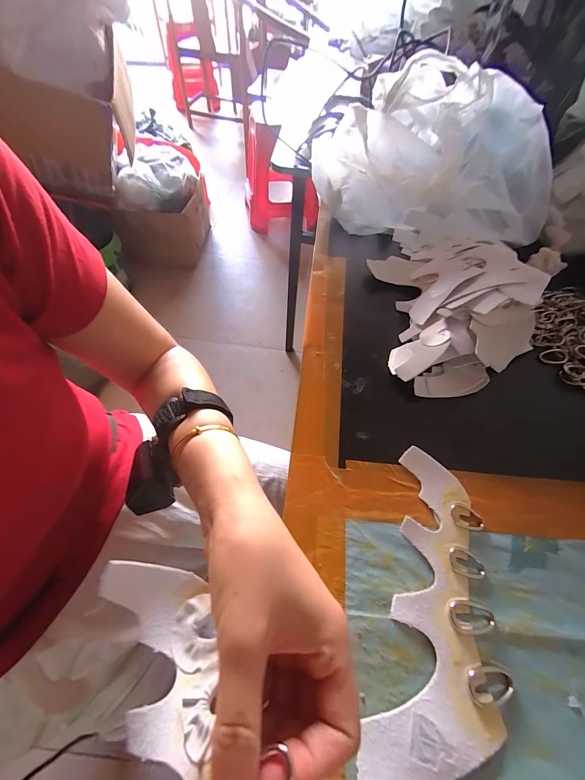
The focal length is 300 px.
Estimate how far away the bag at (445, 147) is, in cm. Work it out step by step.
Opposite edges: (311, 147), (550, 147)
True size ≈ 32.6 cm
Apparent size = 550 - 311 = 239 px
Depth = focal length · true size / apparent size = 300 · 32.6 / 239 = 40.9 cm
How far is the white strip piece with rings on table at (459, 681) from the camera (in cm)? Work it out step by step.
Opposite edges: (424, 451), (376, 779)
True size ≈ 24.3 cm
Apparent size = √((424 - 376)² + (779 - 451)²) = 331 px
Depth = focal length · true size / apparent size = 300 · 24.3 / 331 = 22.0 cm
